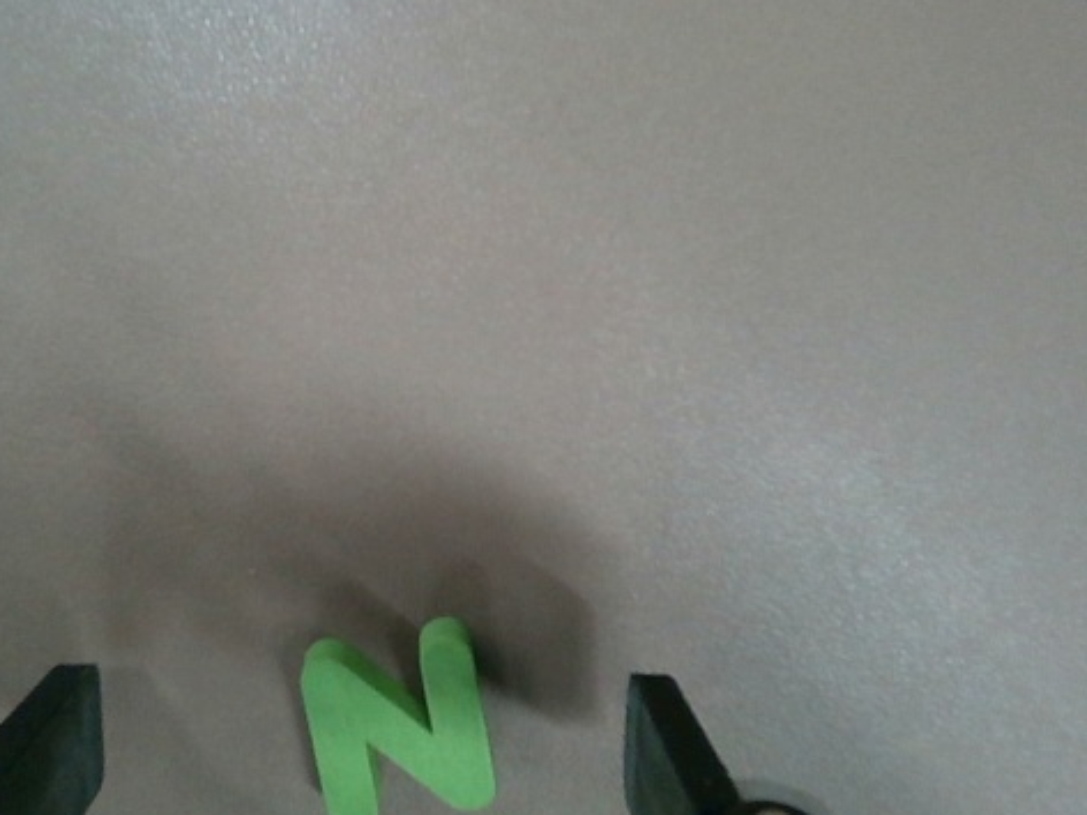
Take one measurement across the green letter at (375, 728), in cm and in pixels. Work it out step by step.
Real span ≈ 3.0 cm
Edges: (312, 740), (482, 709)
Apparent span = √((482 − 312)² + (740 − 709)²) = 173 px
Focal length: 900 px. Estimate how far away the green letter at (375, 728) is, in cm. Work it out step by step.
Distance from the camera = focal length × real span / apparent span = 900 × 3.0 / 173 = 15.6 cm
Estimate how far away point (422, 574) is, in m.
0.156
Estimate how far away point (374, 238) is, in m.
0.149
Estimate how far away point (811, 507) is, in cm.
15.7
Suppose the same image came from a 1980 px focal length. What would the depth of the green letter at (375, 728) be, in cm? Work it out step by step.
Distance from the camera = focal length × real span / apparent span = 1980 × 3.0 / 173 = 34.3 cm
